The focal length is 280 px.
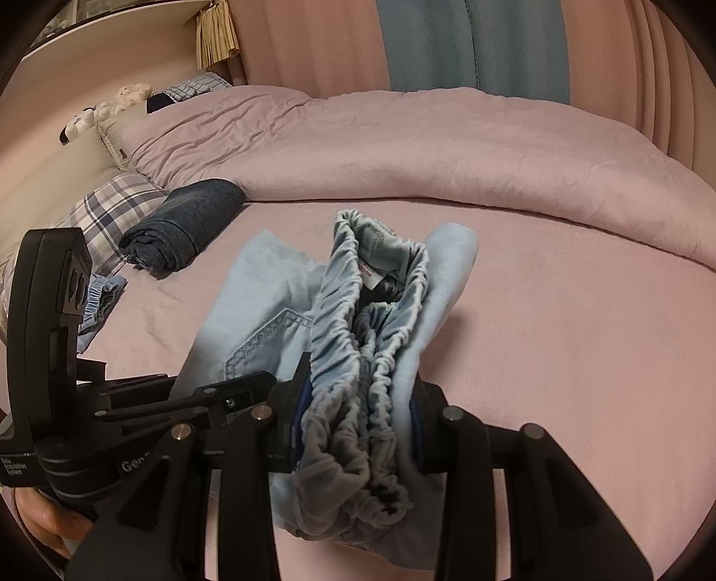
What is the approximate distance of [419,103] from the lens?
2.203ft

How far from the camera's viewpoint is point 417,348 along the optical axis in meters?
0.105

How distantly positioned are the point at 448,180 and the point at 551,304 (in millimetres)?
211

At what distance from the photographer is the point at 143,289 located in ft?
1.209

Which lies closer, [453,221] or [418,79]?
[453,221]

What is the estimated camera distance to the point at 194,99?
2.212 feet

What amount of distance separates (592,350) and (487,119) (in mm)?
554

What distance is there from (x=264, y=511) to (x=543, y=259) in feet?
1.052

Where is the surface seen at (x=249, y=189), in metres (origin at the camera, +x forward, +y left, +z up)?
(0.475, 0.212, 0.198)

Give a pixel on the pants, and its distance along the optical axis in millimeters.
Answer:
(268, 291), 175 millimeters

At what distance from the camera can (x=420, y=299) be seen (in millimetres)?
113

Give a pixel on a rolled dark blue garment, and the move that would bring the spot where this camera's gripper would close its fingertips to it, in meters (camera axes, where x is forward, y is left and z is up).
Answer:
(183, 228), offset (0.235, 0.279, 0.138)

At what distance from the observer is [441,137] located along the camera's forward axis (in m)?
0.364

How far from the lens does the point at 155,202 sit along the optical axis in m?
0.540

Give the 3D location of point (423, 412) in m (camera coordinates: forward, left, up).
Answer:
(0.081, -0.020, -0.039)

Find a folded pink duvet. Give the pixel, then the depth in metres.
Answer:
[425,148], 0.348 metres

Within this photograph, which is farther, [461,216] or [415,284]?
[461,216]

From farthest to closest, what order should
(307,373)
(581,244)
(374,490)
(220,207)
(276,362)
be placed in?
(220,207) > (581,244) > (276,362) > (307,373) > (374,490)

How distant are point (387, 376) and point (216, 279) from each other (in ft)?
1.048

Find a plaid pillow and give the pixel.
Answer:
(107,209)

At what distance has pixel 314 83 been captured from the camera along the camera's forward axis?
976 millimetres
